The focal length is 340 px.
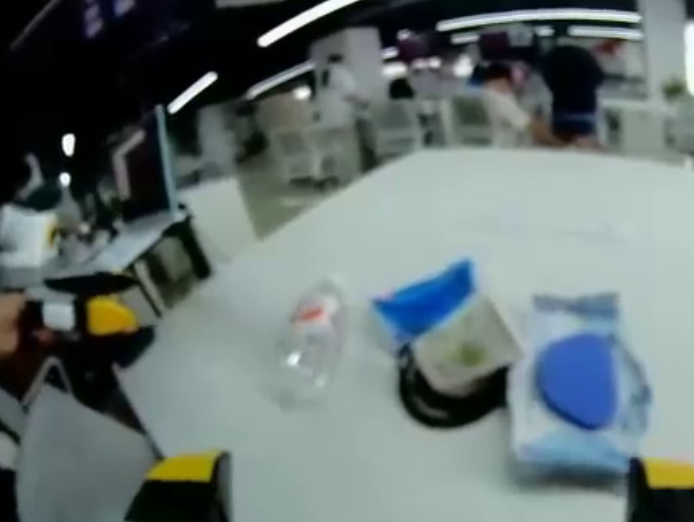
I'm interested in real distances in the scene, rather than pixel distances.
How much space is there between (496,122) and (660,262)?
219.6cm

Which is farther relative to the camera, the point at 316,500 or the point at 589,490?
the point at 316,500

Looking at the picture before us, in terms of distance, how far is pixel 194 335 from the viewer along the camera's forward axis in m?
0.52

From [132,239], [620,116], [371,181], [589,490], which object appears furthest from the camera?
[620,116]

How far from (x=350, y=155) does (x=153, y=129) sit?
9.675 feet

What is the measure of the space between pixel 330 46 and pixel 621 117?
4.20 metres

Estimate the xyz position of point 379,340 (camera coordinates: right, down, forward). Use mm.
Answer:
(35, 89, 378)

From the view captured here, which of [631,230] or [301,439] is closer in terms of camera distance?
[301,439]

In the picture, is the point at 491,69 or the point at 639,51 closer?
the point at 491,69

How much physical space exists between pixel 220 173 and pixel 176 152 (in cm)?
83.8

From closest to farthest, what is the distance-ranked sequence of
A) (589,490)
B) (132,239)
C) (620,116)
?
(589,490)
(132,239)
(620,116)

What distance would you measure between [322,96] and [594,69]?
2500 mm

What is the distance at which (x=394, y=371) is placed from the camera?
13.03 inches

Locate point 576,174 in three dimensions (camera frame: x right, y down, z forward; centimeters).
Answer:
(53.6, -23.0, 68.6)

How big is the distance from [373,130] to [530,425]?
3237 mm

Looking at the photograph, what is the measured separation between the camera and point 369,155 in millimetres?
3417

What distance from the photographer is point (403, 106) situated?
2829 millimetres

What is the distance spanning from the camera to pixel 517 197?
633 millimetres

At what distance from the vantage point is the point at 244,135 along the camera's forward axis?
5.22 metres

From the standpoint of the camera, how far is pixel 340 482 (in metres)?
0.24

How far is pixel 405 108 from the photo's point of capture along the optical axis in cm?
282.8

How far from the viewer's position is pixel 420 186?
2.735 ft

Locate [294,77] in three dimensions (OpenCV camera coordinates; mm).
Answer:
(-978, -2981, 5045)
